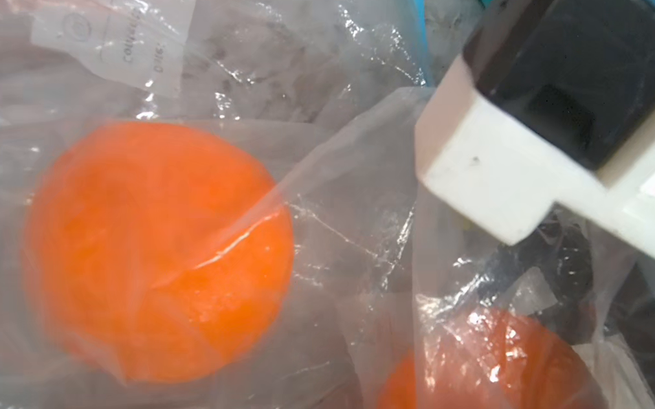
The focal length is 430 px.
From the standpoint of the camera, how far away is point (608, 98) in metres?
0.062

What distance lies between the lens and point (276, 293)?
0.444ft

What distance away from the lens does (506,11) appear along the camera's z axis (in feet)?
0.219

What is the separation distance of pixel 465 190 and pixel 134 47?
0.171 meters

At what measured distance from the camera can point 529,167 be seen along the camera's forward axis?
68mm

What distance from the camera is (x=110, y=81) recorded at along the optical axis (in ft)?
0.613

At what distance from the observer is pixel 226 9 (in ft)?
0.742

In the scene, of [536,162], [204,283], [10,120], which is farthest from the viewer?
[10,120]

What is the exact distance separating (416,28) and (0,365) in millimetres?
253

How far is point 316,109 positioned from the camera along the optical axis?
0.220 metres

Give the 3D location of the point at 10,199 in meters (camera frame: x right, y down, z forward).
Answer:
(-0.101, -0.001, 0.158)

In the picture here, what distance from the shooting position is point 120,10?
20.0 cm

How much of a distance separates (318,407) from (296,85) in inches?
5.50

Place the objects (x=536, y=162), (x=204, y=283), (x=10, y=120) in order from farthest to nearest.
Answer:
(x=10, y=120) > (x=204, y=283) > (x=536, y=162)

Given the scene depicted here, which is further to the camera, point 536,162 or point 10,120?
point 10,120

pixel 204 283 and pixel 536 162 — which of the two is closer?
pixel 536 162

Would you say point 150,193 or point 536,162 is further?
point 150,193

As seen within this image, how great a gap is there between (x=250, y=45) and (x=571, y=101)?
0.602ft

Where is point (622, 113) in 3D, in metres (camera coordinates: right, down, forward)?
(0.046, -0.013, 0.063)

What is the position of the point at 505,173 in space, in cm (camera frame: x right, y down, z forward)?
(3.0, -0.5, 6.9)

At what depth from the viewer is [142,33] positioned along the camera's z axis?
0.201m

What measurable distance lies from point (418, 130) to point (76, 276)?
92 millimetres

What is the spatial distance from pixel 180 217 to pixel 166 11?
12.2cm
